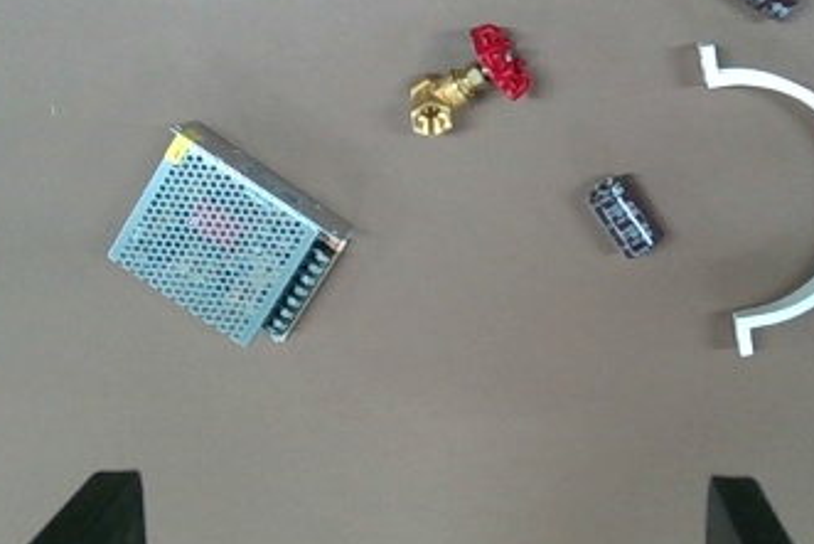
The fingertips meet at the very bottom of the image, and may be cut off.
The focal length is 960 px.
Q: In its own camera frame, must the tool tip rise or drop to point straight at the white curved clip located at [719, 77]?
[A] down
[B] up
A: [B]
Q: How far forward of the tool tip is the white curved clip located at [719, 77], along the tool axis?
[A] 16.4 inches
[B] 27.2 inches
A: [A]
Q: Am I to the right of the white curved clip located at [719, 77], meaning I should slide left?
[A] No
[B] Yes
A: [A]
